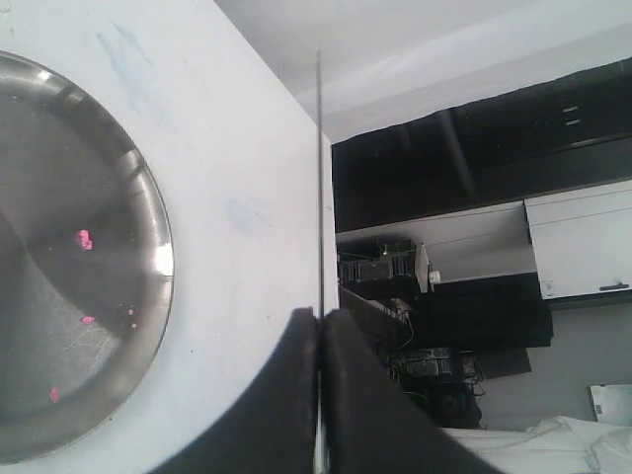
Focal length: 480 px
Prompt: Has the surface at <451, 133> got more than 100 centimeters of space between it and the camera?
Response: Yes

Prompt: Has the surface at <50, 388> got more than 13 centimeters of space between it and the camera?
Response: Yes

Prompt: Has the surface at <245, 102> got more than 32 centimeters of space between it and the camera?
Response: Yes

Prompt: Has the surface at <485, 209> got more than 500 centimeters of space between it and the camera?
Response: No

